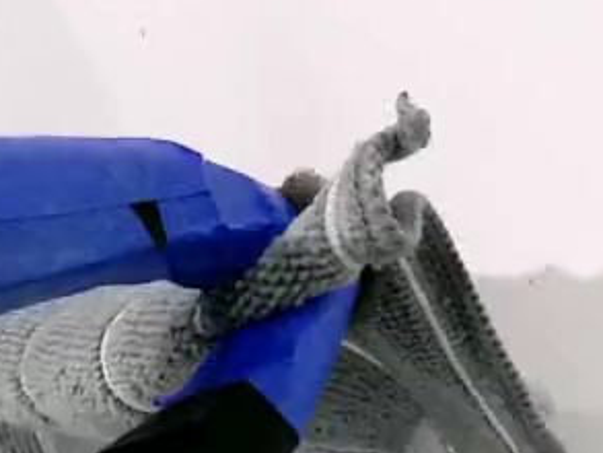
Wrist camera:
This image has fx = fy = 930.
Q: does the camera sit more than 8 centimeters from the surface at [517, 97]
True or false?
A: true
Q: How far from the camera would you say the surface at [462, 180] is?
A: 19.7 centimeters
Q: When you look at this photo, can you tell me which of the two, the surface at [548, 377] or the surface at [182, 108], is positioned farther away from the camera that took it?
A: the surface at [182, 108]
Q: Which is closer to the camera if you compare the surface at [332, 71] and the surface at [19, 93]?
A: the surface at [332, 71]
